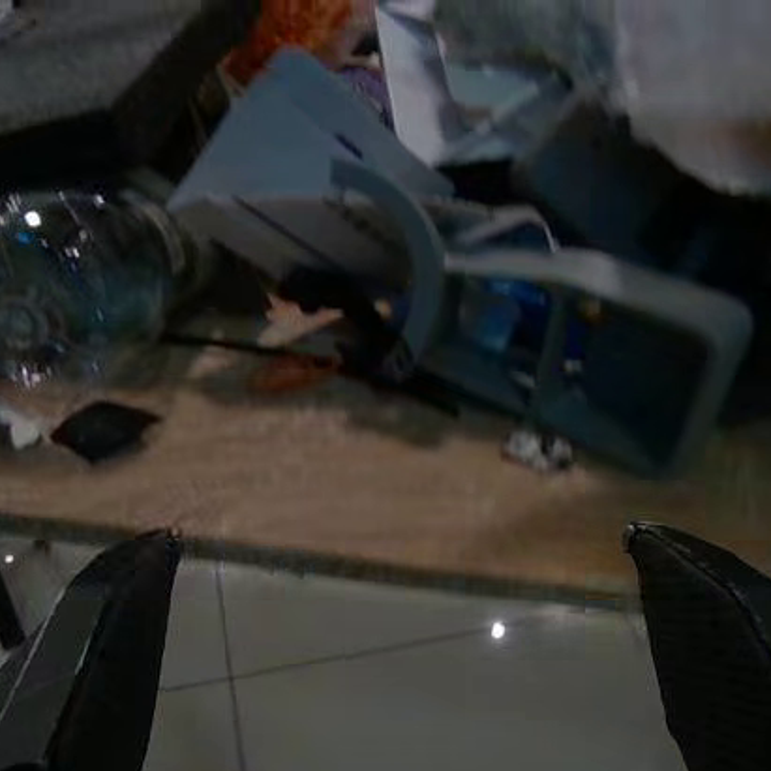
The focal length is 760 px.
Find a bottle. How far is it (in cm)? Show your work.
Location: (55, 282)
Edge pixels: (28, 191), (87, 363)
Size in the image = sqrt((87 - 28)^2 + (363 - 191)^2) = 182 px
Actual size ≈ 5.4 cm
Distance from the camera = focal length * actual size / size in the image = 760 * 5.4 / 182 = 22.5 cm
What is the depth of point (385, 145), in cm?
23.6
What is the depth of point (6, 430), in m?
0.215
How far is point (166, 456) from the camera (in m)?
0.209
